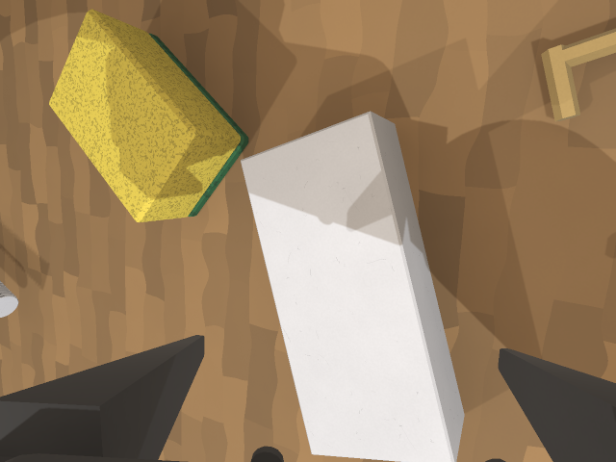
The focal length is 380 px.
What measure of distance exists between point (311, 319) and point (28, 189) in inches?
10.47

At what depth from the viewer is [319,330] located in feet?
0.488

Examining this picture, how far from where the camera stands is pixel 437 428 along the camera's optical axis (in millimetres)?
132

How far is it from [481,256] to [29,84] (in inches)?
12.56

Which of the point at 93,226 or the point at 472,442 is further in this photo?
the point at 93,226

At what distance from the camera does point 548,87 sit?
0.432 feet

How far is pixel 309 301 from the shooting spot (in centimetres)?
14.9

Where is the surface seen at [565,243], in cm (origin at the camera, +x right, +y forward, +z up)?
(9.3, 13.8, -0.5)

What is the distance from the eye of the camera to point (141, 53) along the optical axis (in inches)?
7.07

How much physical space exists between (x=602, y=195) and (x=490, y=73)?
0.058 metres

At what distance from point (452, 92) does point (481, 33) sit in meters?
0.022

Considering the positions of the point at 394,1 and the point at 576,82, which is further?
the point at 394,1

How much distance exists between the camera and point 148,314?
9.64 inches

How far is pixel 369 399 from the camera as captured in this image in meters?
0.142

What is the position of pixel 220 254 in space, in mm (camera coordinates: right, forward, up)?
(-48, 212, -13)

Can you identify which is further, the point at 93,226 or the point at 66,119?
the point at 93,226

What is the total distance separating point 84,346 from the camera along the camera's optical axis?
28.2 cm
